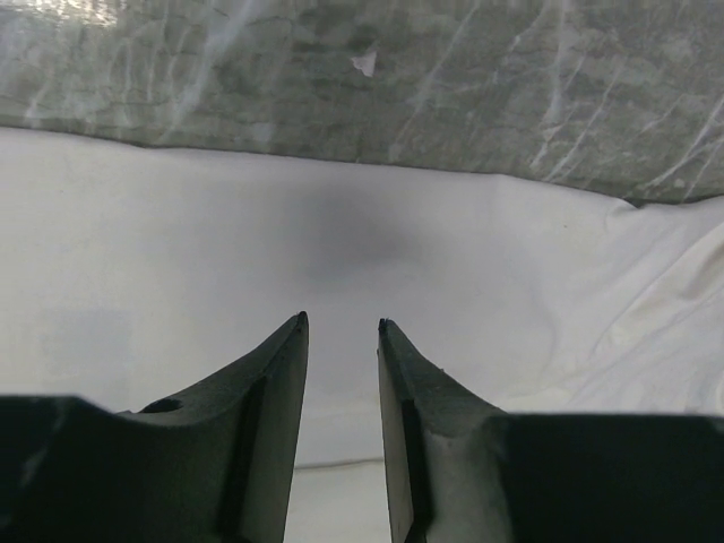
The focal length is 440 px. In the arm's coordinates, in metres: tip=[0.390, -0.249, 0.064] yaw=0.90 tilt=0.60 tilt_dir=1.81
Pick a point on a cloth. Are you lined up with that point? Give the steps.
Cloth: pixel (339, 249)
Spot straight below the gripper: (303, 272)
Gap right in the picture: about 0.016 m
Gap up in the picture: about 0.009 m
Picture right, in the arm's axes = (cos(yaw), sin(yaw)) = (cos(0.90), sin(0.90)) = (0.622, 0.783)
Picture up, in the arm's axes = (-sin(yaw), cos(yaw)) = (-0.783, 0.622)
Move = gap right * picture right + gap up * picture up = 0.016 * (0.622, 0.783) + 0.009 * (-0.783, 0.622) = (0.003, 0.018) m
New position = tip + move = (0.390, -0.249) + (0.003, 0.018) = (0.393, -0.231) m
Length of the move = sqrt(0.003^2 + 0.018^2) = 0.018 m
Lined up (within 0.02 m)? 0.018 < 0.02, so yes
